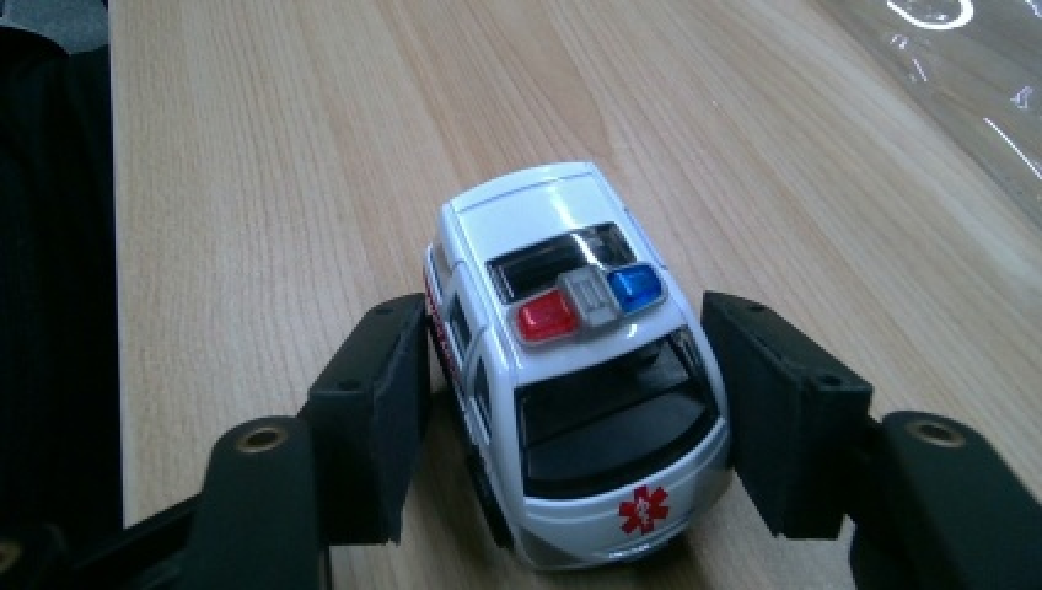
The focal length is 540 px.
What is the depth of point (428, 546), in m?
0.097
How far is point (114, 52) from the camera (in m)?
0.168
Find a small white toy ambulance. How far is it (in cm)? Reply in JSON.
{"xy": [573, 347], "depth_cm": 8.2}
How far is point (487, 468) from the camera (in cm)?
8.7
